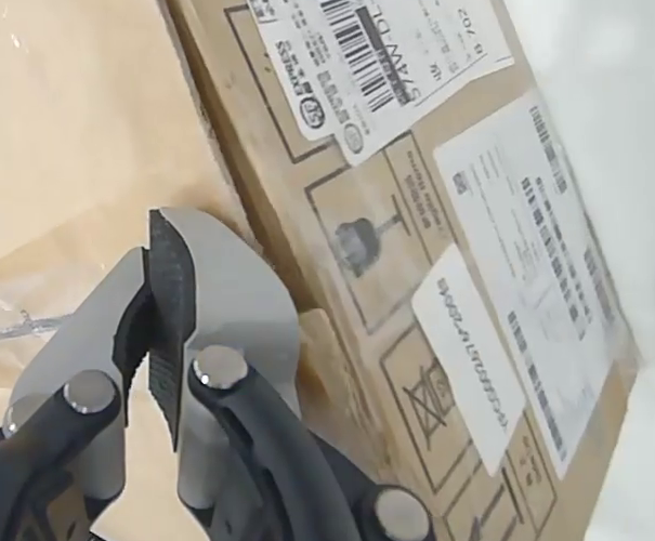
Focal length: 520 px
Which is closer to where the photo was taken from, the spot at (200, 403) or the spot at (580, 258)?
1) the spot at (200, 403)
2) the spot at (580, 258)

1

Identify whichever of the spot at (66, 136) and the spot at (89, 497) lies farther from the camera.
1) the spot at (89, 497)
2) the spot at (66, 136)

2

What is the direct line distance between the spot at (89, 497) and the spot at (271, 108)?
1) 3.2 centimeters
2) 7.6 centimeters
3) 4.9 centimeters

2

If I'm looking through this camera, how far away is the spot at (76, 163)?
1) 11.9 centimeters
2) 5.8 centimeters
3) 2.8 centimeters

1

Camera-to-spot at (204, 172) range?
1) 2.5 centimeters
2) 1.3 centimeters
3) 5.0 centimeters
4) 10.0 centimeters

4

How much distance separates the camera from the spot at (271, 108)?
1) 45.8 centimeters
2) 10.4 centimeters
3) 27.9 centimeters
4) 17.0 centimeters

2

What distance separates the spot at (204, 172) from the spot at (580, 258)?
1) 100.8 centimeters
2) 29.8 centimeters
3) 54.8 centimeters
4) 16.2 centimeters

4

How far is the spot at (66, 136) from the spot at (200, 403)?
1) 7.9 centimeters
2) 4.2 centimeters

1

